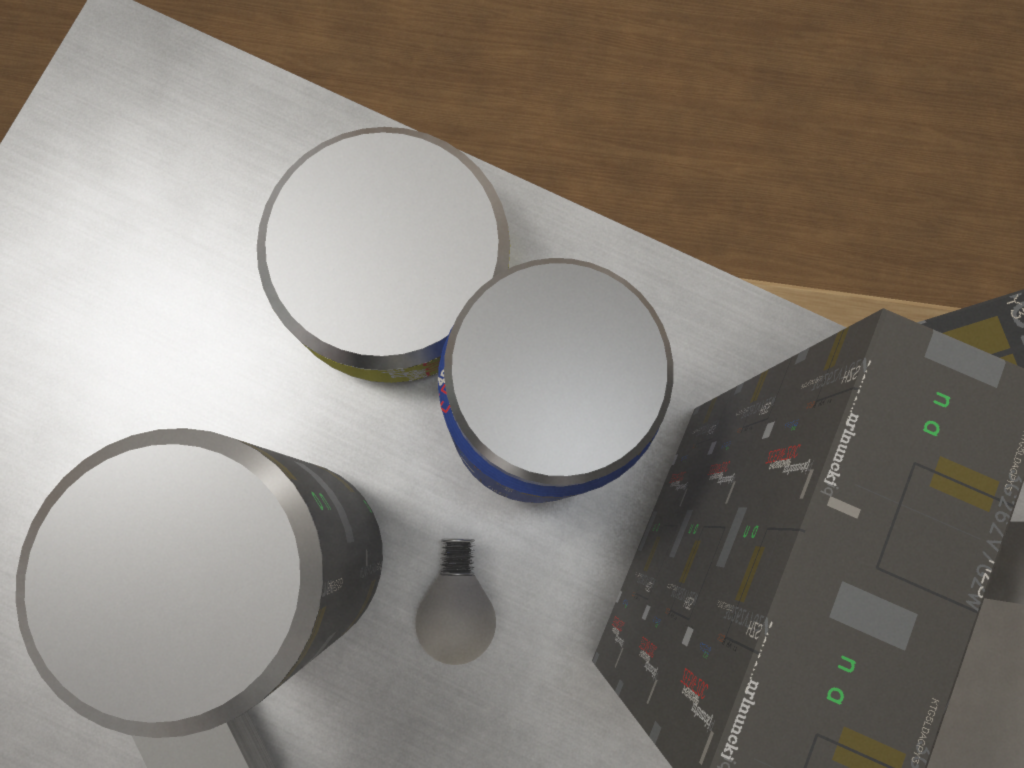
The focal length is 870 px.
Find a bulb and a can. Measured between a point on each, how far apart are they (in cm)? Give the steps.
Bulb: at (456, 610), depth ~ 27.9 cm
Can: at (379, 249), depth ~ 28.7 cm
Offset across the image ~ 12.0 cm
Depth offset = 28.7 - 27.9 = 0.8 cm
Total distance = sqrt(offset across the image**2 + depth offset**2) = sqrt(12.0**2 + 0.8**2) = 12.0 cm
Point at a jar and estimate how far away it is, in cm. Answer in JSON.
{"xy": [554, 379], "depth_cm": 20.8}
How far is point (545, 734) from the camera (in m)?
0.299
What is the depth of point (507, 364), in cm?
20.9
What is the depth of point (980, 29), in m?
1.151
